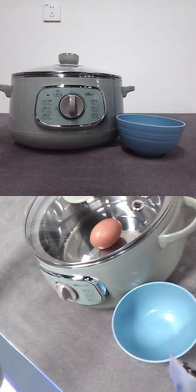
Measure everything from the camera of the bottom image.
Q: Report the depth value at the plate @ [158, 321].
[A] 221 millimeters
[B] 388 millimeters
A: [B]
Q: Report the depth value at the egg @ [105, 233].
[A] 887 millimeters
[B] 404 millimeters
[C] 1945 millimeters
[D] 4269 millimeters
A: [B]
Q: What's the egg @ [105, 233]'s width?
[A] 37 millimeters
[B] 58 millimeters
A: [B]
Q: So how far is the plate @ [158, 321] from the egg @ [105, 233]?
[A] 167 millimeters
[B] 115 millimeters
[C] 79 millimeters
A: [A]
